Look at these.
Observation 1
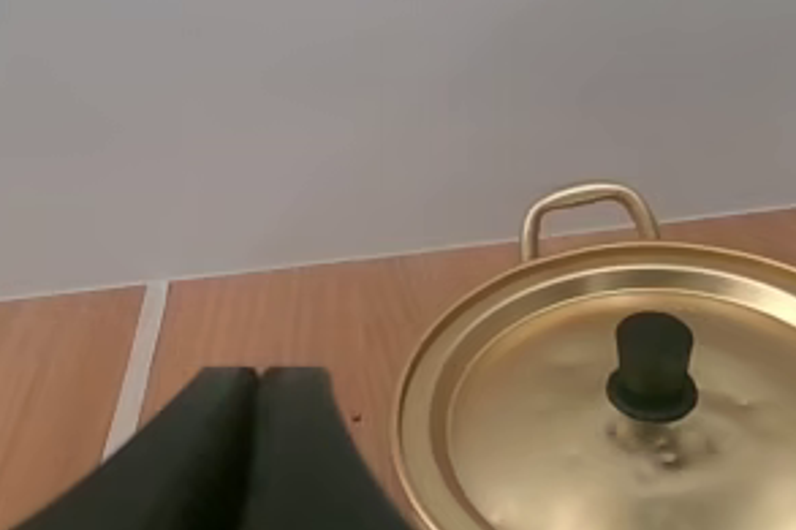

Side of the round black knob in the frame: right.
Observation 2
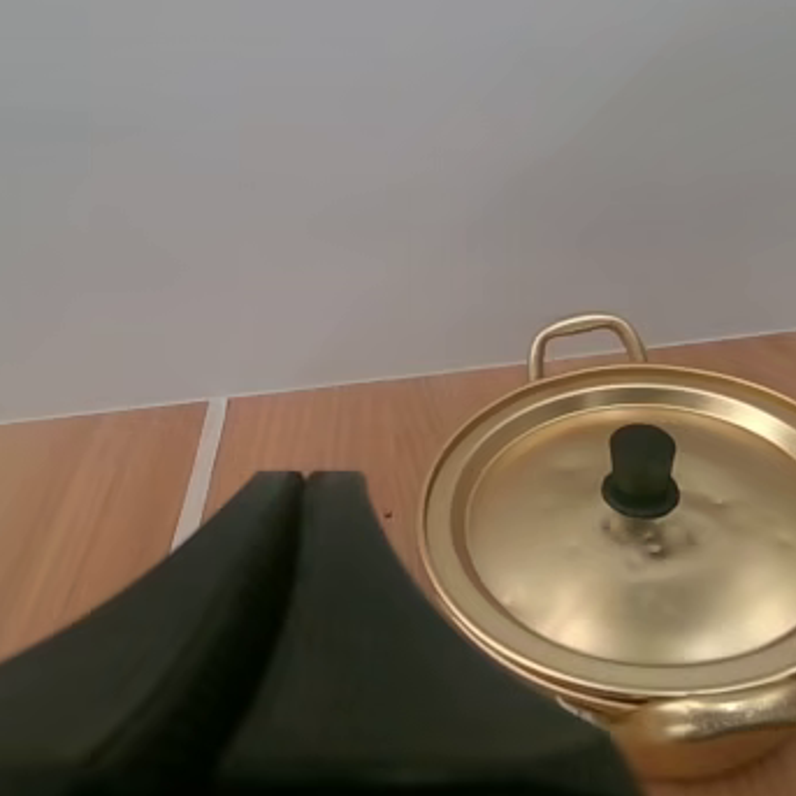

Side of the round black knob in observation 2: right.
